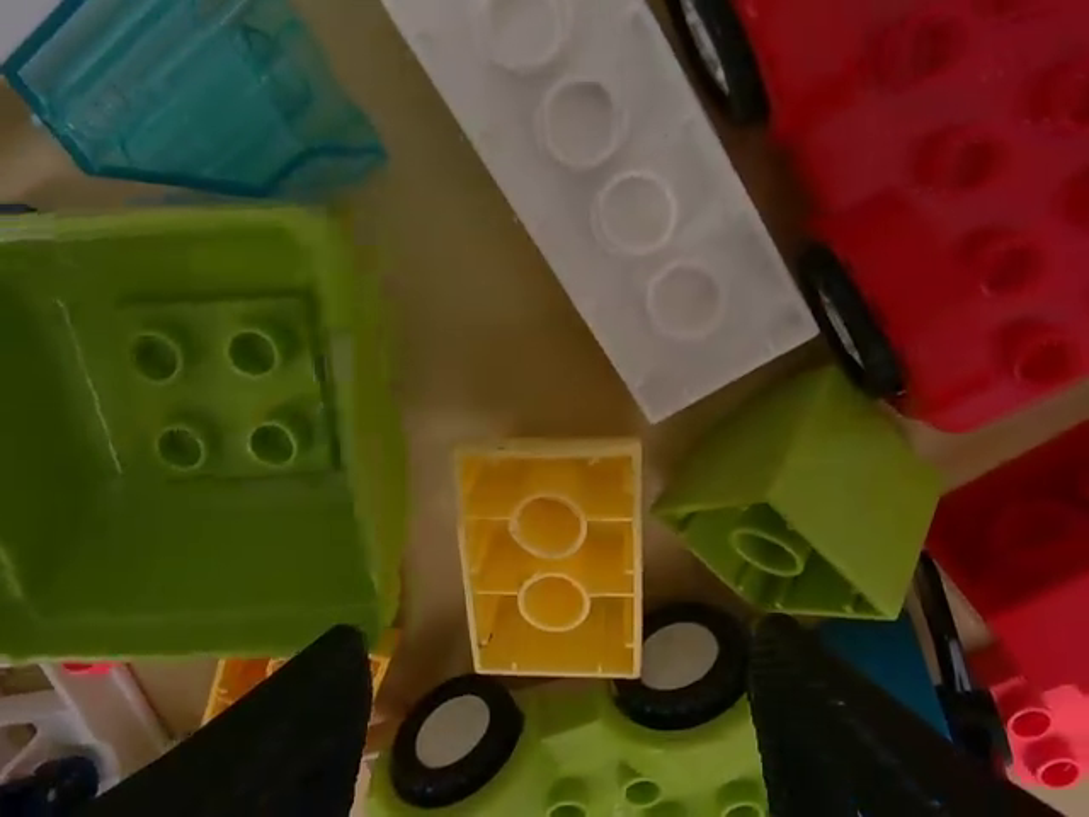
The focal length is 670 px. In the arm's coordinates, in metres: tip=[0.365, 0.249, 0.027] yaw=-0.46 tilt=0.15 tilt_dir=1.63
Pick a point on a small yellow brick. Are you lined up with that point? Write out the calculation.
Small yellow brick: at (552, 564)
Spot straight below the gripper: (572, 559)
Offset right in the picture ≈ -0.004 m
Offset up in the picture ≈ -0.003 m
Picture right, in the arm's axes = (cos(yaw), sin(yaw)) = (cos(-0.46), sin(-0.46)) = (0.896, -0.444)
Picture up, in the arm's axes = (-sin(yaw), cos(yaw)) = (0.444, 0.896)
Move = offset right * picture right + offset up * picture up = -0.004 * (0.896, -0.444) + (-0.003) * (0.444, 0.896) = (-0.005, -0.001) m
Target = tip + move = (0.365, 0.249) + (-0.005, -0.001) = (0.360, 0.248) m
Distance to move = sqrt((-0.005)^2 + (-0.001)^2) = 0.005 m
Lined up (within 0.02 m)? 0.005 < 0.02, so yes
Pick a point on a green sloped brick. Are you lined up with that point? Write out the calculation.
Green sloped brick: at (800, 492)
Spot straight below the gripper: (572, 559)
Offset right in the picture ≈ 0.038 m
Offset up in the picture ≈ 0.016 m
Picture right, in the arm's axes = (cos(yaw), sin(yaw)) = (cos(-0.46), sin(-0.46)) = (0.896, -0.444)
Picture up, in the arm's axes = (-sin(yaw), cos(yaw)) = (0.444, 0.896)
Move = offset right * picture right + offset up * picture up = 0.038 * (0.896, -0.444) + 0.016 * (0.444, 0.896) = (0.041, -0.003) m
Target = tip + move = (0.365, 0.249) + (0.041, -0.003) = (0.406, 0.246) m
Distance to move = sqrt(0.041^2 + (-0.003)^2) = 0.041 m
Lined up (within 0.02 m)? 0.041 >= 0.02, so no
